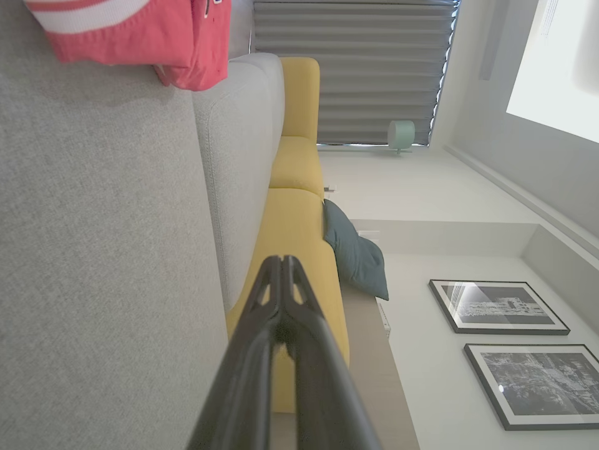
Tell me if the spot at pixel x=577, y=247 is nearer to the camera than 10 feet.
Yep
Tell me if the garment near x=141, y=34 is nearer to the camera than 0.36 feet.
Nope
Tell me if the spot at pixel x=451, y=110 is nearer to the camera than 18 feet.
Yep
